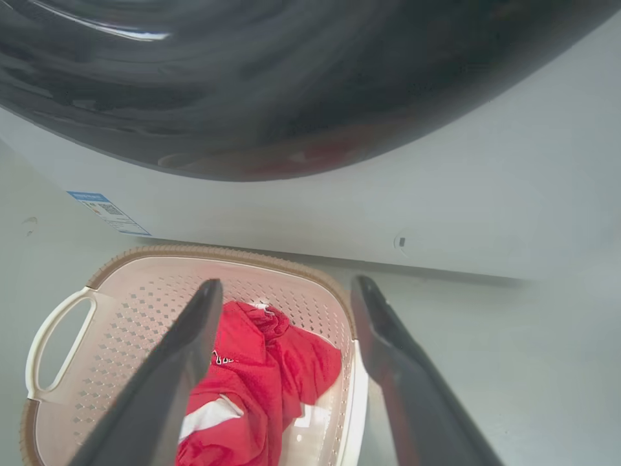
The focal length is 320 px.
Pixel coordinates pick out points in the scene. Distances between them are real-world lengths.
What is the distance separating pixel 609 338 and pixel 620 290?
4.9cm

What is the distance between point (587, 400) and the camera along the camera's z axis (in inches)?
11.04

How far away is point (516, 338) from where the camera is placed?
325mm

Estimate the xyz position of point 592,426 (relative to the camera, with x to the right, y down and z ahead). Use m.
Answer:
(0.241, 0.164, 0.270)

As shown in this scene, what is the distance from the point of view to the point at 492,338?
33.2 centimetres

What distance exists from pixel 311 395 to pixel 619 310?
29.9 centimetres

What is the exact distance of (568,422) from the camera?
10.89 inches

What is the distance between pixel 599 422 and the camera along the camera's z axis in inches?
10.61

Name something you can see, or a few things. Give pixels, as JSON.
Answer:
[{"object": "basket", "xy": [160, 254]}]

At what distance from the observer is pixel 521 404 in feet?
0.96

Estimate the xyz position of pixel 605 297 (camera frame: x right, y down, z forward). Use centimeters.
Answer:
(28.3, 6.2, 31.8)

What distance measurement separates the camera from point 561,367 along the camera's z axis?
11.80 inches

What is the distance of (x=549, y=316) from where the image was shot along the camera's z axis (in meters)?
0.33

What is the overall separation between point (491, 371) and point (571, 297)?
0.11 metres

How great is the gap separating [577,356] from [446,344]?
0.363 feet
